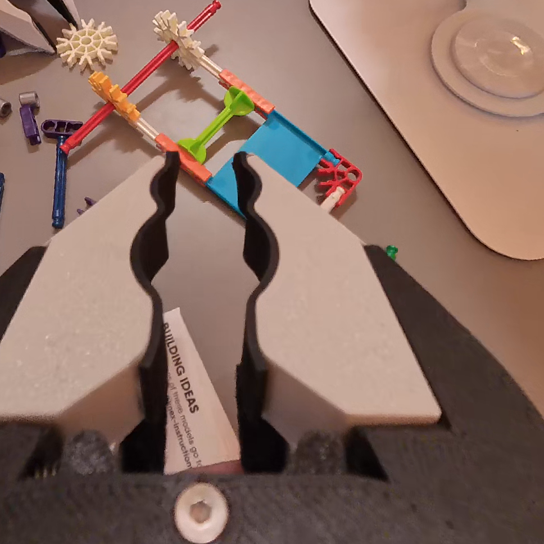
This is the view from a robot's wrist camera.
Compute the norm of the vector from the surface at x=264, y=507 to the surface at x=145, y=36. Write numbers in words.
two hundred ninety millimetres
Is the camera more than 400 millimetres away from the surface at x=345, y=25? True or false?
false
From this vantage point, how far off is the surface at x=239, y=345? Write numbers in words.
two hundred twenty-seven millimetres
